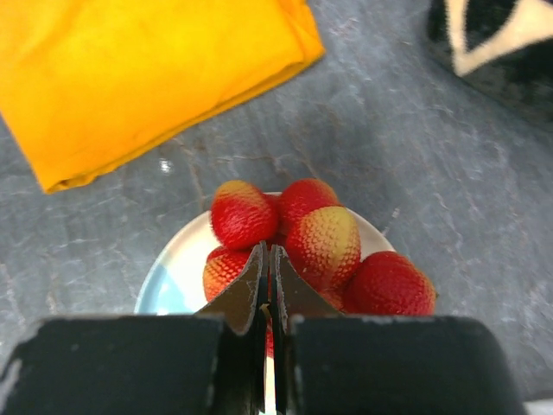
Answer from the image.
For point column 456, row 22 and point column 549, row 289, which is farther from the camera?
point column 549, row 289

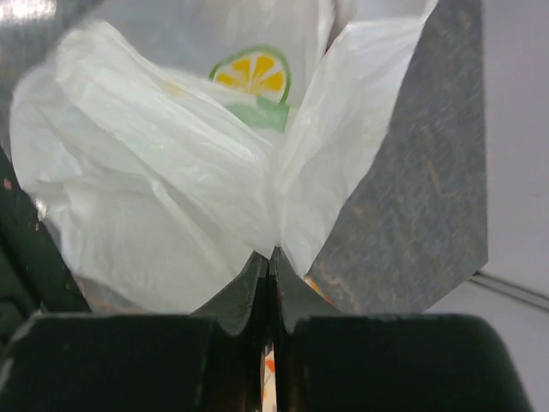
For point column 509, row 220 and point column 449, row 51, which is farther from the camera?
point column 509, row 220

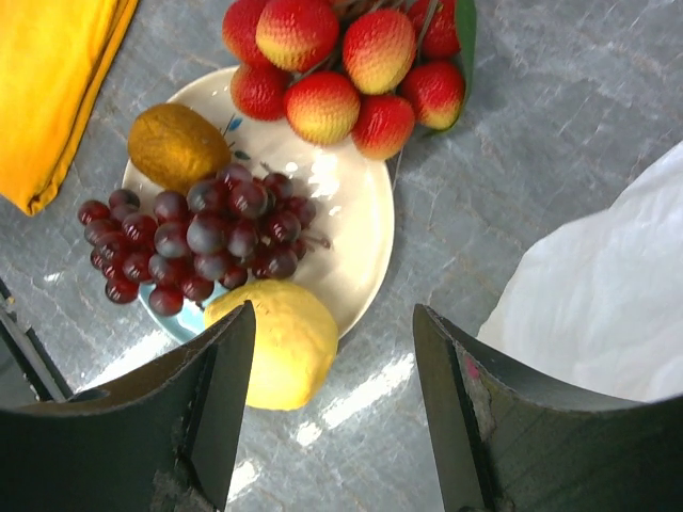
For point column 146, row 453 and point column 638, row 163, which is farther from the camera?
point column 638, row 163

